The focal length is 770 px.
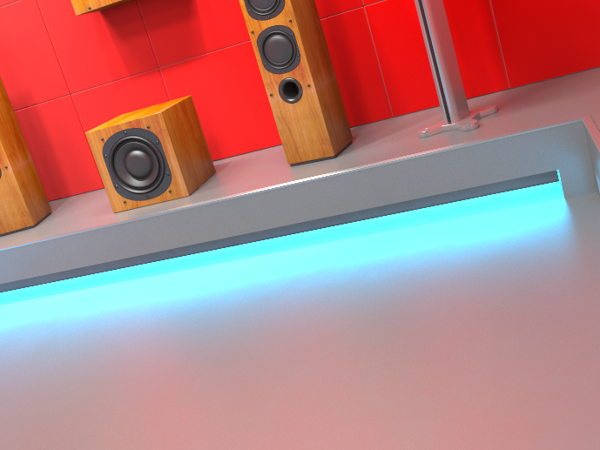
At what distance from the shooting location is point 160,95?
3642 millimetres

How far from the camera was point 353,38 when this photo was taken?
336cm

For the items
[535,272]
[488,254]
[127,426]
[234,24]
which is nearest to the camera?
[127,426]

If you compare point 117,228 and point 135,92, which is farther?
point 135,92

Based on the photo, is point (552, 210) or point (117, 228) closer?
point (552, 210)

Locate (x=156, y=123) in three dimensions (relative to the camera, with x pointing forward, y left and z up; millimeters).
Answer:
(3029, 571, 405)

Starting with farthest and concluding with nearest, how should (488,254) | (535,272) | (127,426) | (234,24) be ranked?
(234,24) → (488,254) → (535,272) → (127,426)

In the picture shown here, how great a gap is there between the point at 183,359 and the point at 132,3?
1963mm

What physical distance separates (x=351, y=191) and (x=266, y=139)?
3.10ft

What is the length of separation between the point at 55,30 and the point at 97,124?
19.4 inches

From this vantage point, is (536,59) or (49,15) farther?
(49,15)

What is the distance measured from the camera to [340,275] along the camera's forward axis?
2.51 meters

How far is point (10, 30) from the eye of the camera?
3693 millimetres

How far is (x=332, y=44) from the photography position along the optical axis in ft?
11.1

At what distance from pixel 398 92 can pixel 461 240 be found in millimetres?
1093

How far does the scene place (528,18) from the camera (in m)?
3.19

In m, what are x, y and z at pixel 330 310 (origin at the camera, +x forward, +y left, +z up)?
(2.27, -0.09, -0.25)

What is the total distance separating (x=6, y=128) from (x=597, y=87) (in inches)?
96.5

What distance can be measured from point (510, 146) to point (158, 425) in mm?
1461

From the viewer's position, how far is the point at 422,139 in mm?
2876

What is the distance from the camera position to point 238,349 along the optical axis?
219 cm

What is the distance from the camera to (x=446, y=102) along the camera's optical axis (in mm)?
2894

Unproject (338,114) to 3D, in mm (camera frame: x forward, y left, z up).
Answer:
(3080, -152, 440)
